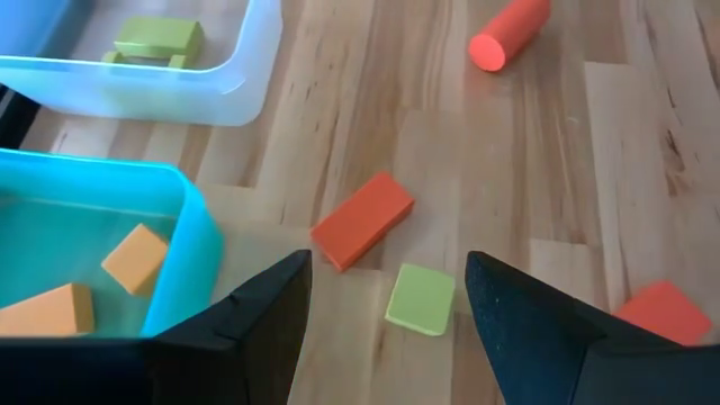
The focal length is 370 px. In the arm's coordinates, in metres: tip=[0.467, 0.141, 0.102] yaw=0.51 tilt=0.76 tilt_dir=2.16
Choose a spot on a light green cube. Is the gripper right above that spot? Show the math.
Light green cube: at (423, 291)
Spot straight below the gripper: (394, 308)
Offset right in the picture ~ 0.015 m
Offset up in the picture ~ 0.009 m
Picture right, in the arm's axes = (cos(yaw), sin(yaw)) = (cos(0.51), sin(0.51)) = (0.873, 0.488)
Picture up, in the arm's axes = (-sin(yaw), cos(yaw)) = (-0.488, 0.873)
Move = offset right * picture right + offset up * picture up = 0.015 * (0.873, 0.488) + 0.009 * (-0.488, 0.873) = (0.009, 0.015) m
Goal = tip + move = (0.467, 0.141) + (0.009, 0.015) = (0.476, 0.156) m
Distance to move = sqrt(0.009**2 + 0.015**2) = 0.017 m
Lined up (within 0.02 m)? 0.017 < 0.02, so yes
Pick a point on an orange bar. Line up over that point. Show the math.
Orange bar: at (376, 208)
Spot straight below the gripper: (394, 308)
Offset right in the picture ~ -0.009 m
Offset up in the picture ~ 0.060 m
Picture right, in the arm's axes = (cos(yaw), sin(yaw)) = (cos(0.51), sin(0.51)) = (0.873, 0.488)
Picture up, in the arm's axes = (-sin(yaw), cos(yaw)) = (-0.488, 0.873)
Move = offset right * picture right + offset up * picture up = -0.009 * (0.873, 0.488) + 0.060 * (-0.488, 0.873) = (-0.037, 0.048) m
Goal = tip + move = (0.467, 0.141) + (-0.037, 0.048) = (0.430, 0.189) m
Distance to move = sqrt((-0.037)**2 + 0.048**2) = 0.061 m
Lined up to begin with (within 0.02 m)? 0.061 >= 0.02, so no
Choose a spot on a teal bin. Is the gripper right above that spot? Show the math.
Teal bin: at (75, 200)
Spot straight below the gripper: (394, 308)
Offset right in the picture ~ -0.211 m
Offset up in the picture ~ 0.073 m
Picture right, in the arm's axes = (cos(yaw), sin(yaw)) = (cos(0.51), sin(0.51)) = (0.873, 0.488)
Picture up, in the arm's axes = (-sin(yaw), cos(yaw)) = (-0.488, 0.873)
Move = offset right * picture right + offset up * picture up = -0.211 * (0.873, 0.488) + 0.073 * (-0.488, 0.873) = (-0.220, -0.039) m
Goal = tip + move = (0.467, 0.141) + (-0.220, -0.039) = (0.247, 0.102) m
Distance to move = sqrt((-0.220)**2 + (-0.039)**2) = 0.223 m
Lined up (within 0.02 m)? 0.223 >= 0.02, so no
